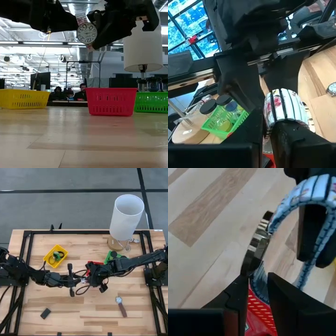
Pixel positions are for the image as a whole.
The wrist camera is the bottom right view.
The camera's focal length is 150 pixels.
**Question:** Say the depth of the watch case at pixel <257, 252>.
[A] 1.6 inches
[B] 3.3 inches
[C] 13.5 inches
[D] 6.7 inches
**Answer:** [B] 3.3 inches

**Question:** For the spot at <262, 195> and the spot at <303, 320>, which is farther from the camera?
[A] the spot at <303, 320>
[B] the spot at <262, 195>
**Answer:** [B] the spot at <262, 195>

**Question:** Quick one: depth of the spot at <172, 177>?
[A] 9.6 inches
[B] 29.1 inches
[C] 16.7 inches
[D] 50.7 inches
**Answer:** [A] 9.6 inches

**Question:** Between the spot at <210, 194> and the spot at <224, 298>, which is nearer the lens?
[A] the spot at <210, 194>
[B] the spot at <224, 298>
**Answer:** [B] the spot at <224, 298>

